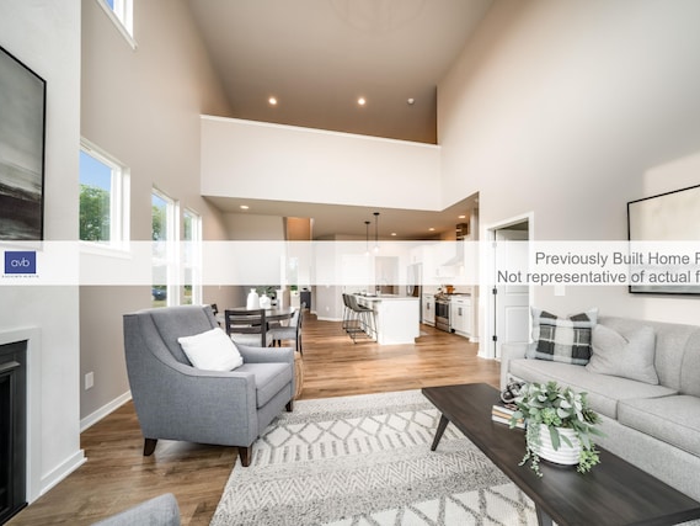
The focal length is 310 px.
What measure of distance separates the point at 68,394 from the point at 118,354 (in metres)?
1.10

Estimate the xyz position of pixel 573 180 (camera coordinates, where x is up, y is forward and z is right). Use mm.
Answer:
(862, 3072, 2358)

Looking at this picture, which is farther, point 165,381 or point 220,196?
point 220,196

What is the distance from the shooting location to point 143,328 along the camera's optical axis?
204 cm

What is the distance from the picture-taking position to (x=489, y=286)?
4.58 m

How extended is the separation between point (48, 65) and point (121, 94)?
120 centimetres

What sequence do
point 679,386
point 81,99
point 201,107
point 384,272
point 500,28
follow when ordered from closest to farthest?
point 679,386 → point 81,99 → point 500,28 → point 201,107 → point 384,272

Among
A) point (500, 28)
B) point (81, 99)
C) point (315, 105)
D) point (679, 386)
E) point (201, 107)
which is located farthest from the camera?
point (315, 105)

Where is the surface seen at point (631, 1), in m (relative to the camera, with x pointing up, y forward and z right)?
(2.26, 2.51, 2.45)

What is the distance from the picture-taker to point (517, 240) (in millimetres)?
4536

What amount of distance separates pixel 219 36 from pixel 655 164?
20.2 feet

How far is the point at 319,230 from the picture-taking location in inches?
357

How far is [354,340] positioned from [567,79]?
4.89m

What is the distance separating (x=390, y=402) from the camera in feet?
9.52

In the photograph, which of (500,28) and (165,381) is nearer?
(165,381)

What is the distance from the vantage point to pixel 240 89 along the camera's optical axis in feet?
22.0

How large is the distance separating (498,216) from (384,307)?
8.07 ft

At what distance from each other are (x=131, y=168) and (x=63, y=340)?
6.17 ft

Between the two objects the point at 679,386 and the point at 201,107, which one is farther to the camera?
the point at 201,107

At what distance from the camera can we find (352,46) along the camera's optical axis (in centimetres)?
525

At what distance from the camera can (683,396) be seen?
1.81 metres

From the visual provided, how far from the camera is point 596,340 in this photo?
2387mm

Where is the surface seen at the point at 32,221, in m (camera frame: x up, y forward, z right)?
(0.22, 1.74, -1.69)
